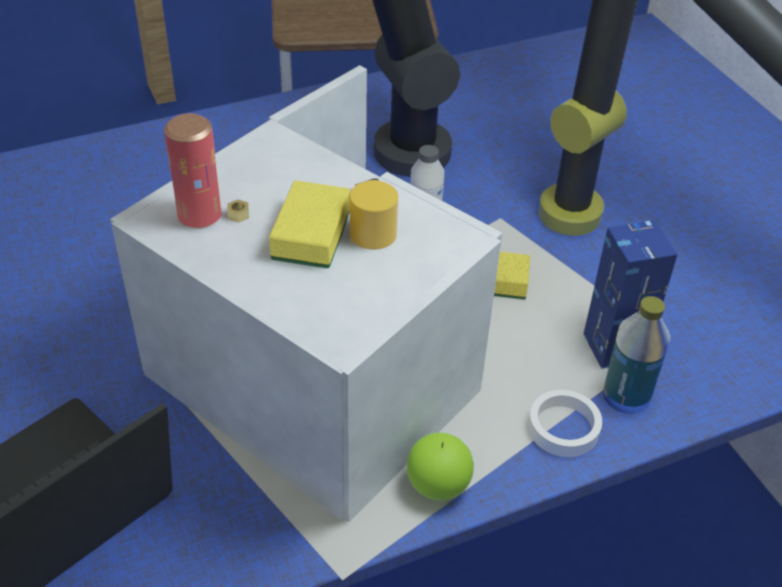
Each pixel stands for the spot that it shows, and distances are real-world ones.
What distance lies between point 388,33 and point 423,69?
0.259 ft

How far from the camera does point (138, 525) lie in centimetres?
125.1

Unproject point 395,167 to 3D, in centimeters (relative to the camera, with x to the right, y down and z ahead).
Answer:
(0.7, -21.6, 174.8)

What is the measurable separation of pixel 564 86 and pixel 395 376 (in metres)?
1.000

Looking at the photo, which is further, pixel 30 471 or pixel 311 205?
pixel 30 471

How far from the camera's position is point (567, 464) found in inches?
52.50

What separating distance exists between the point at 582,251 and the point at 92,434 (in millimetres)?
796

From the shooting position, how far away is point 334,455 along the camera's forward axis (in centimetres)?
118.0

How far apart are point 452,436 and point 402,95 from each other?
621 mm

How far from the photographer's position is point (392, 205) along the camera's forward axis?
117.4 centimetres

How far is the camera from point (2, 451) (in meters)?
1.310

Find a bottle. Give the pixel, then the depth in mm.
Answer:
(637, 358), 1321 mm

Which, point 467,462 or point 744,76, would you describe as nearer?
point 467,462

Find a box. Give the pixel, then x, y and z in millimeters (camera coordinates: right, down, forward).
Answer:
(626, 281), at (307, -15, 1333)

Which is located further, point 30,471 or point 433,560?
point 433,560

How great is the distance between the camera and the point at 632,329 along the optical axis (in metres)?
1.313

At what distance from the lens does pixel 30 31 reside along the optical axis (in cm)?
354.4

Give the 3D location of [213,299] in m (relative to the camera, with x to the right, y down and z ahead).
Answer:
(-0.202, 0.007, 1.165)

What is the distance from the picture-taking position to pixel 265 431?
4.156 ft
